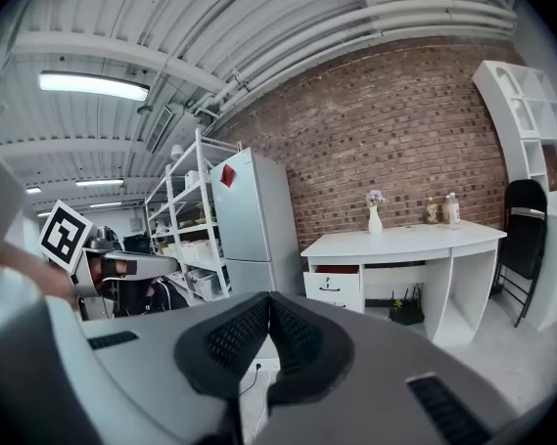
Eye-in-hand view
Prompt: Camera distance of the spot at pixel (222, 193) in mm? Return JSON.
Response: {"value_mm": 1204}

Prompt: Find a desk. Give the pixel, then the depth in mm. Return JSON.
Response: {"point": [406, 240], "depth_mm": 716}

